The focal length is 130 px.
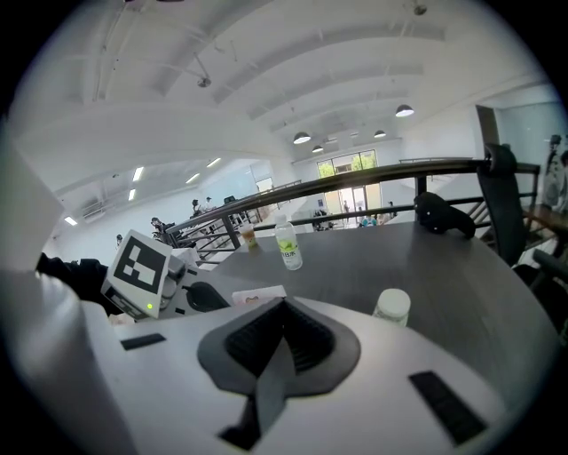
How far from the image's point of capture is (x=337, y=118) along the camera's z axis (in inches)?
179.49

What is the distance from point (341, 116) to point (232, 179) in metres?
5.471

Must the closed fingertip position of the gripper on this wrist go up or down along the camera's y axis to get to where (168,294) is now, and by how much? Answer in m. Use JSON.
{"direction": "down", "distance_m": 0.026}

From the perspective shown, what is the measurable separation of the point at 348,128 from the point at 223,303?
23.455 ft

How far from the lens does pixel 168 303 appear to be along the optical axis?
0.127 metres

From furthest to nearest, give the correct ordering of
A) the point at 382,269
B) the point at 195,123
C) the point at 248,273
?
the point at 195,123 → the point at 248,273 → the point at 382,269

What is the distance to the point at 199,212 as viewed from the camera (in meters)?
4.148

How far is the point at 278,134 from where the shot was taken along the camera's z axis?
5.263m

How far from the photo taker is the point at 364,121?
14.278 ft

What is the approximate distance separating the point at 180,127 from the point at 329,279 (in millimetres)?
3542

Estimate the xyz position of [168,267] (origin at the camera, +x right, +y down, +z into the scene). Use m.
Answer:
(-0.150, 0.046, 0.137)

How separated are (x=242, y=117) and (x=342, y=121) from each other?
4.157 meters

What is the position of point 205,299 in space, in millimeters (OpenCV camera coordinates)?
(-129, 110, 185)

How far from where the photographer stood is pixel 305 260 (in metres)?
0.509

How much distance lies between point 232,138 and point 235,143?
0.564 feet

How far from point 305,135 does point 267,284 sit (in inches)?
165.57

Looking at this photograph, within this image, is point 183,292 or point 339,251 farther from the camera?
point 339,251

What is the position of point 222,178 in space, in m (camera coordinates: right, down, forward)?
(-2.854, -2.436, 5.548)

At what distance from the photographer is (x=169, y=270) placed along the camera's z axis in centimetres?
13.8

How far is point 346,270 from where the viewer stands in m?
0.390

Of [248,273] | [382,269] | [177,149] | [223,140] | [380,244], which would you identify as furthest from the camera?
[223,140]

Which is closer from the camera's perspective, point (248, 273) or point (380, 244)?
point (380, 244)

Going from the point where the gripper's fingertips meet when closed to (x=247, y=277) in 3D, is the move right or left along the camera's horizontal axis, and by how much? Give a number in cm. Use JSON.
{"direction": "left", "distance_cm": 14.4}

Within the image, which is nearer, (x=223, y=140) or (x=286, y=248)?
(x=286, y=248)

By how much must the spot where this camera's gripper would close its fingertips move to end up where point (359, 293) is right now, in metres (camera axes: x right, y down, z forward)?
(0.195, 0.102, 0.189)

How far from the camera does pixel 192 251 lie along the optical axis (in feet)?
4.218

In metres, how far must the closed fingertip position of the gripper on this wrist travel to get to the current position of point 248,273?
0.473
